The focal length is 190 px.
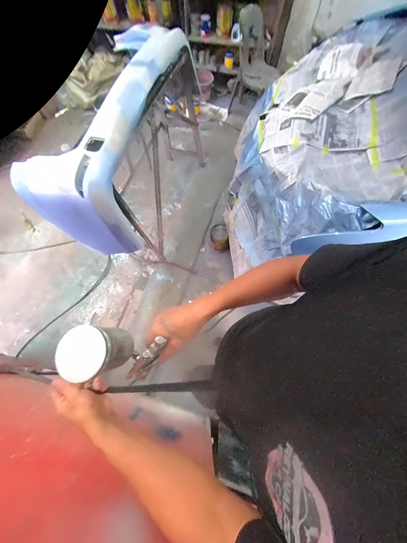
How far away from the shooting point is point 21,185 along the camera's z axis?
2.730 feet

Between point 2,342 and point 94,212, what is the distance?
1258mm

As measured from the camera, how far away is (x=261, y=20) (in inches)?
60.69

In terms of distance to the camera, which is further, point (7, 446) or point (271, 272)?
point (7, 446)

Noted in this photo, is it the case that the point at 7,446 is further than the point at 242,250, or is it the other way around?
the point at 242,250

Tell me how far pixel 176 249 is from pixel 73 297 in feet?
3.059

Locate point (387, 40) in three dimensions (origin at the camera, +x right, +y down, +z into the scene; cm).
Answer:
(83.6, -104.7, 86.0)

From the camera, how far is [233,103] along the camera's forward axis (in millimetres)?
2008

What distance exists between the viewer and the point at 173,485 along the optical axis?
0.963 feet

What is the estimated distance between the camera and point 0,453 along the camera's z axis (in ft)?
1.699

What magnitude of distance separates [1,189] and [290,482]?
2.829 meters

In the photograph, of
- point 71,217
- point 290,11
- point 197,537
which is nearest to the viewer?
point 197,537

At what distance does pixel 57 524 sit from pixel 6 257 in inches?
75.15

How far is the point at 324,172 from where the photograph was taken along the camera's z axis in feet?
2.604

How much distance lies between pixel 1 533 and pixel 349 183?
130.8 cm

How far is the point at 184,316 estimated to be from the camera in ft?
1.134

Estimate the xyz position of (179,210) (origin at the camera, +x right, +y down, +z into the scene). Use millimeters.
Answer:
(-225, -567, 1774)

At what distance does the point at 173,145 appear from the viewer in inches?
78.39

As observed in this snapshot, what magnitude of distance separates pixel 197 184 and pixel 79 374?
183.9 cm

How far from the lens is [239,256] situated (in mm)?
1263

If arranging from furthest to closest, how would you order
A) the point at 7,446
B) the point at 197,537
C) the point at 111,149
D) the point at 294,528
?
the point at 111,149 > the point at 7,446 > the point at 197,537 > the point at 294,528

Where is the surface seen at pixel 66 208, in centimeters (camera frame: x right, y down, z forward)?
(-64.3, -29.6, 89.1)

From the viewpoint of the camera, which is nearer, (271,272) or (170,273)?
(271,272)
